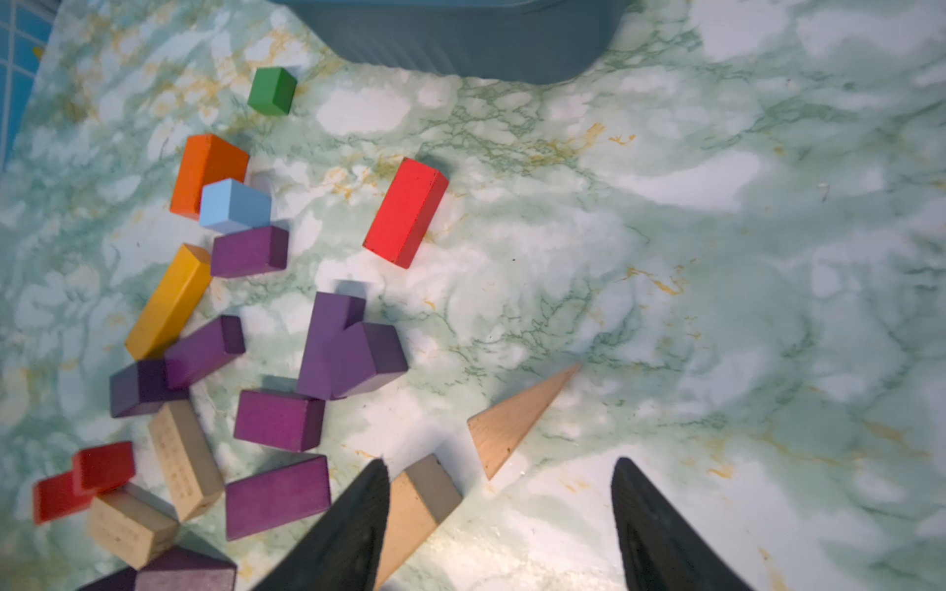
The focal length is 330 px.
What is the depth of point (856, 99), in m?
0.157
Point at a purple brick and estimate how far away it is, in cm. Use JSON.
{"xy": [284, 495], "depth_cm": 19.7}
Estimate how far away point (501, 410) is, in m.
0.150
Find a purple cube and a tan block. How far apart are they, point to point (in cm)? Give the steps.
Purple cube: pixel (254, 251), depth ~ 23.4 cm
Tan block: pixel (185, 458), depth ~ 22.3 cm
Gap across the image ~ 13.7 cm
Depth gap = 23.4 - 22.3 = 1.1 cm
Total distance = sqrt(gap across the image**2 + depth gap**2) = sqrt(13.7**2 + 1.1**2) = 13.7 cm
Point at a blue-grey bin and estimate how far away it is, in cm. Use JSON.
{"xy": [537, 42], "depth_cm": 16.5}
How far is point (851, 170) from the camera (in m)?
0.153
